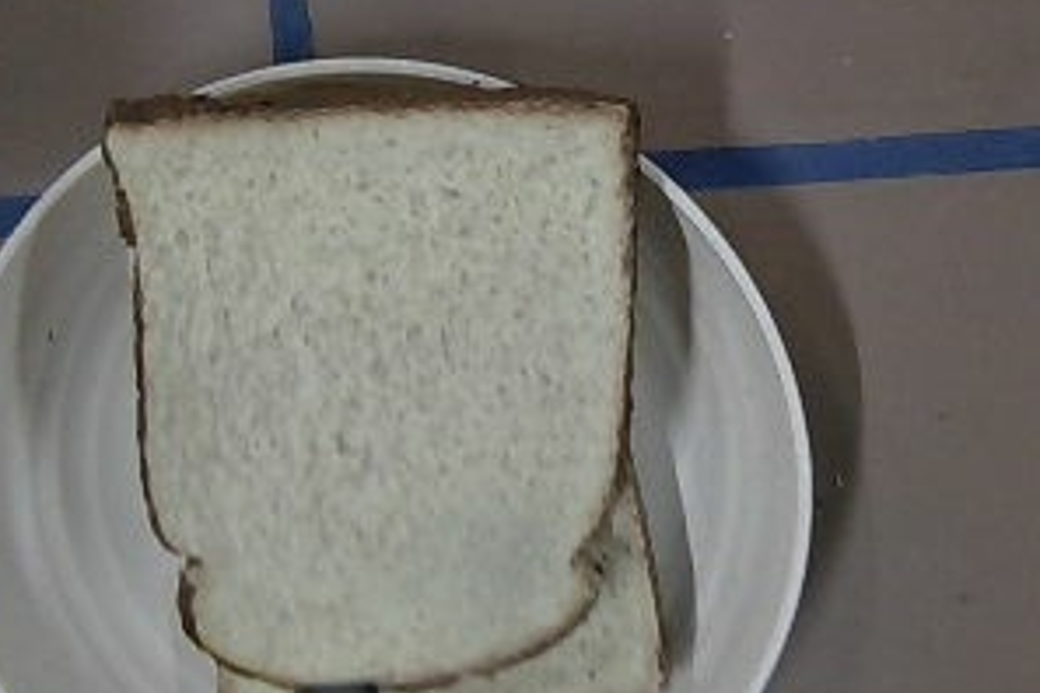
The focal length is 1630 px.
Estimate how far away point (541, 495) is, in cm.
36.0
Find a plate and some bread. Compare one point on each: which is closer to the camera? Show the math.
Plate: at (61, 575), depth ≈ 38.6 cm
Bread: at (379, 278), depth ≈ 34.4 cm
Compare the depths: 34.4 < 38.6
Closer: bread
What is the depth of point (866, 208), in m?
0.387
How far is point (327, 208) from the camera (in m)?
0.338
